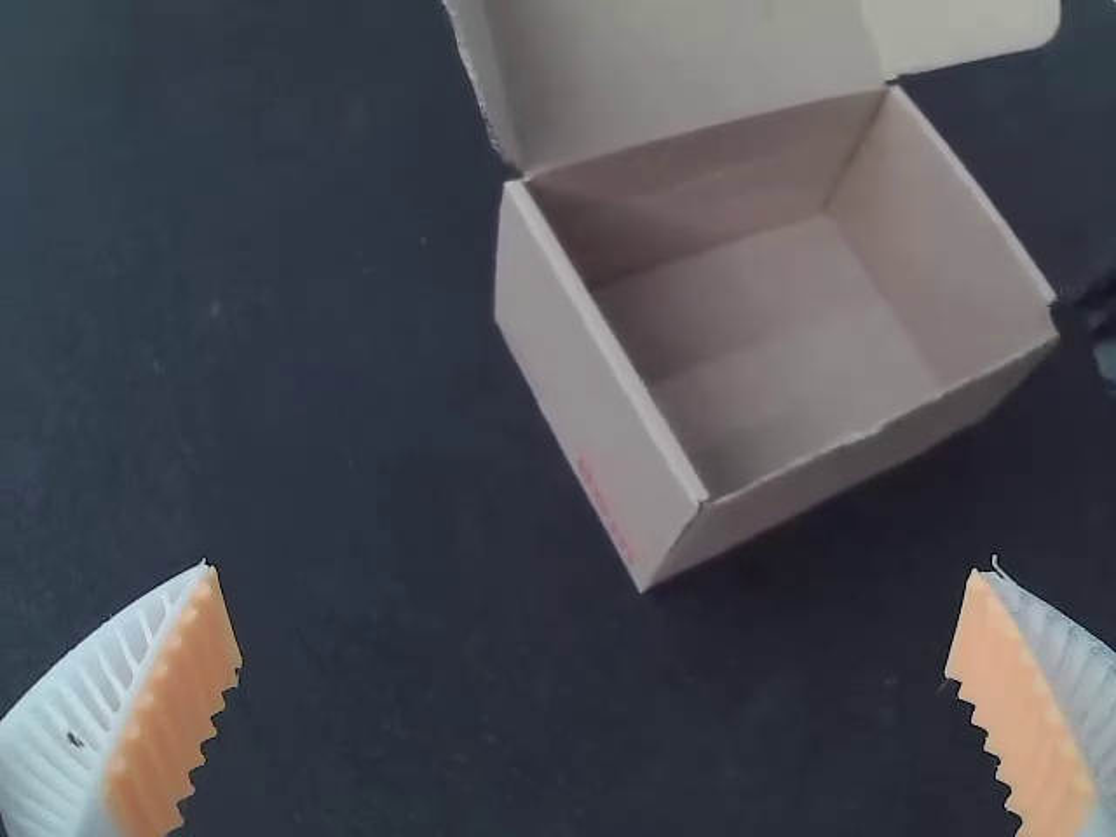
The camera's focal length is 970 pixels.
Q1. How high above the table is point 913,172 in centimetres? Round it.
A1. approximately 7 centimetres

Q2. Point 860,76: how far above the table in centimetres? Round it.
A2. approximately 10 centimetres

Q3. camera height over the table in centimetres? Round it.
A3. approximately 33 centimetres

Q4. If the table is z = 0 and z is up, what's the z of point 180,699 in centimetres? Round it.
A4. approximately 22 centimetres

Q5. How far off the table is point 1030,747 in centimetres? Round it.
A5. approximately 24 centimetres

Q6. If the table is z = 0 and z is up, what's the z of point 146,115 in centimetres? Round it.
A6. approximately 0 centimetres

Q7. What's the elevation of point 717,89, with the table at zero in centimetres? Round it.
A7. approximately 10 centimetres

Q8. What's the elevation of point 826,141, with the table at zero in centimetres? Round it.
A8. approximately 6 centimetres

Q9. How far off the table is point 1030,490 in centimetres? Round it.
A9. approximately 0 centimetres

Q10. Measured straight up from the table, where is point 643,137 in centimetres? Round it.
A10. approximately 9 centimetres

